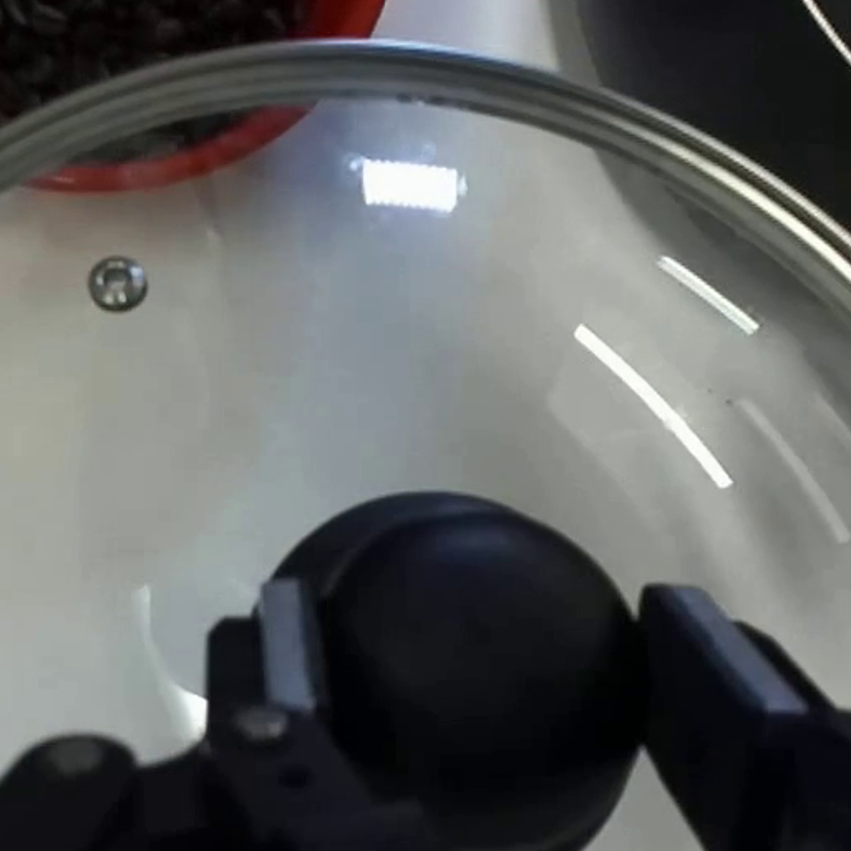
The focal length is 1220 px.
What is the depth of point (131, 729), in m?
0.208
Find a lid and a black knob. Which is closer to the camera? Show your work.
Lid: at (496, 301), depth ≈ 23.5 cm
Black knob: at (483, 644), depth ≈ 15.8 cm
Comparison: 15.8 < 23.5
Answer: black knob
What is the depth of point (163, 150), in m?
0.233
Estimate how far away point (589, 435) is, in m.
0.231
